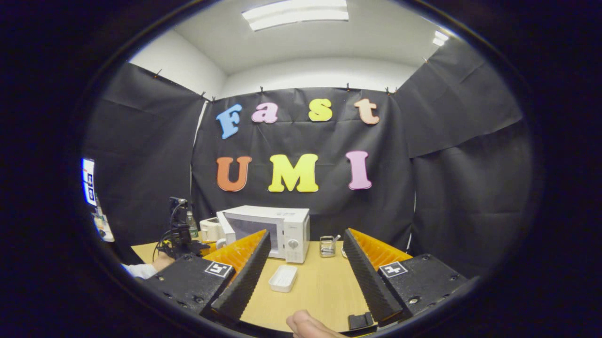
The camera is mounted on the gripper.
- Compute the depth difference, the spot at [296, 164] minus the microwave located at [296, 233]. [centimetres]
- 54.0 cm
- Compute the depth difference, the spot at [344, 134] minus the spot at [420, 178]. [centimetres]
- 27.1 cm
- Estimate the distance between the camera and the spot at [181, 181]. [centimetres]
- 94.7 cm
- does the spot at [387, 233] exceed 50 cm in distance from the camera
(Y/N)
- Y
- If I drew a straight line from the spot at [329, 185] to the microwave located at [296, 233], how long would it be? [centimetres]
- 54.7 cm
